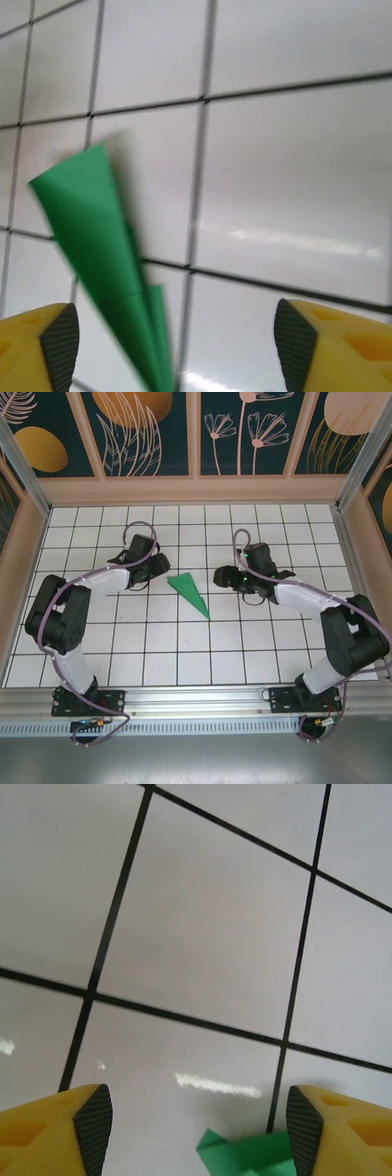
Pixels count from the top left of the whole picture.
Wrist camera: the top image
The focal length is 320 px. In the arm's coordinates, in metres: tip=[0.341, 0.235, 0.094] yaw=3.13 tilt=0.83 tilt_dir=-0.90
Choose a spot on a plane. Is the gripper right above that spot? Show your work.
Plane: at (96, 253)
Where the gripper would land: (271, 287)
Error right in the picture ~ -0.114 m
Error up in the picture ~ 0.017 m
Picture right, in the arm's axes = (cos(yaw), sin(yaw)) = (cos(3.13), sin(3.13)) = (-1.000, 0.012)
Picture up, in the arm's axes = (-sin(yaw), cos(yaw)) = (-0.012, -1.000)
Move = error right * picture right + error up * picture up = -0.114 * (-1.000, 0.012) + 0.017 * (-0.012, -1.000) = (0.114, -0.018) m
Goal = tip + move = (0.341, 0.235) + (0.114, -0.018) = (0.455, 0.217) m
Distance to move = sqrt(0.114**2 + (-0.018)**2) = 0.115 m
Lined up (within 0.02 m)? 0.115 >= 0.02, so no
